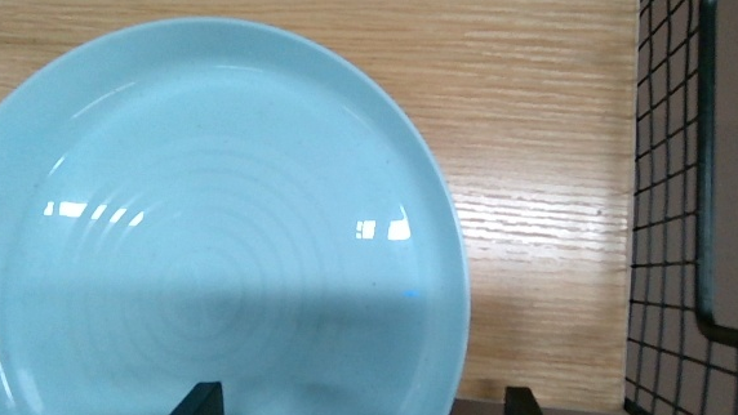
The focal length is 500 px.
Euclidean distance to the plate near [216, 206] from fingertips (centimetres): 9
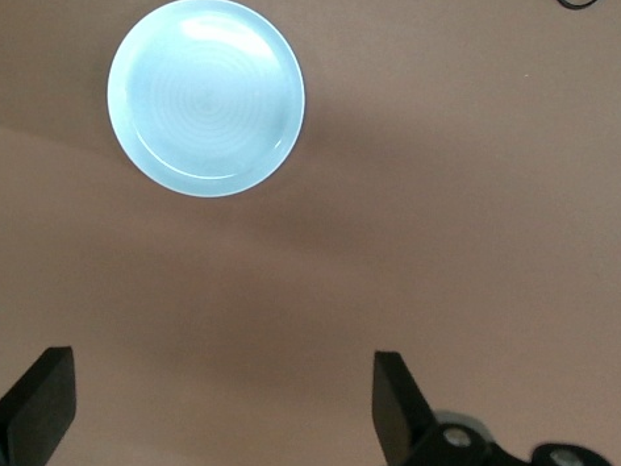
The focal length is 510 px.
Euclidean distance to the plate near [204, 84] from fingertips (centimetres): 36
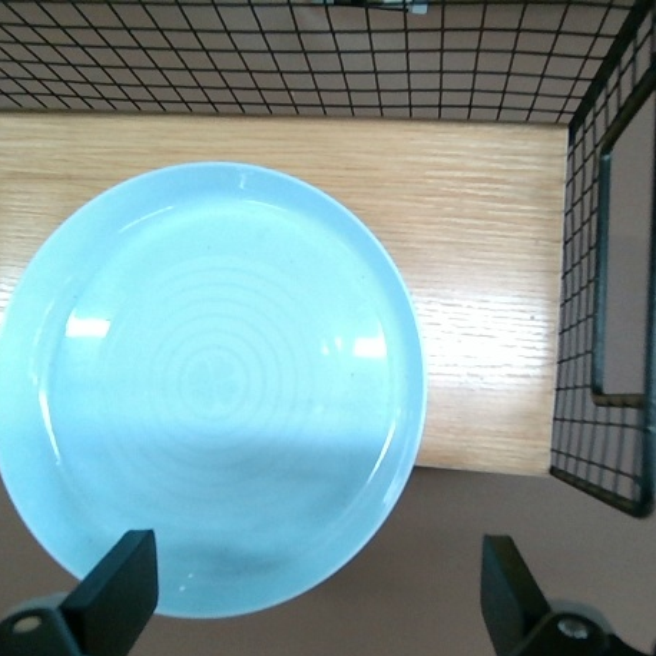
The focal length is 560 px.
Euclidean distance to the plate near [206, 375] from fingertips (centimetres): 11
